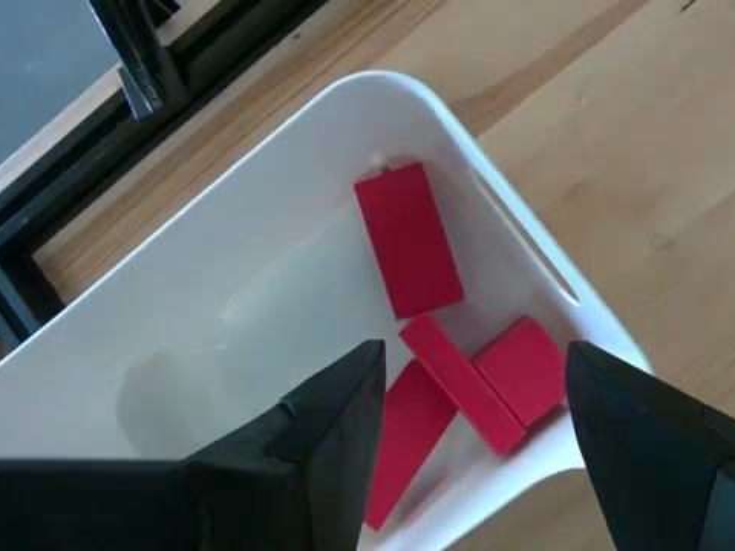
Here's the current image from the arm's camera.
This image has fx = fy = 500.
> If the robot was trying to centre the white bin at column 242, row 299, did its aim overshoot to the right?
yes
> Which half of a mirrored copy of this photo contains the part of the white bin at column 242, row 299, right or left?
right
